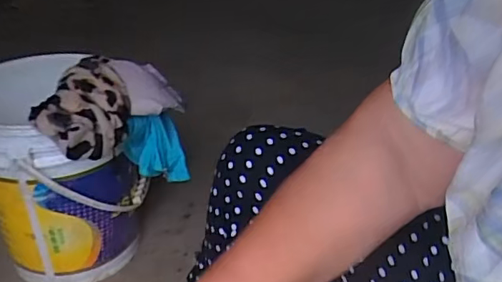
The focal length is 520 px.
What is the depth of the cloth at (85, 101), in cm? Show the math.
Opposite edges: (109, 59), (40, 132)
Real size ≈ 15.4 cm
Size in the image = √((109 − 40)² + (132 − 59)²) = 100 px
Depth = focal length × real size ÷ size in the image = 520 × 15.4 ÷ 100 = 80.1 cm
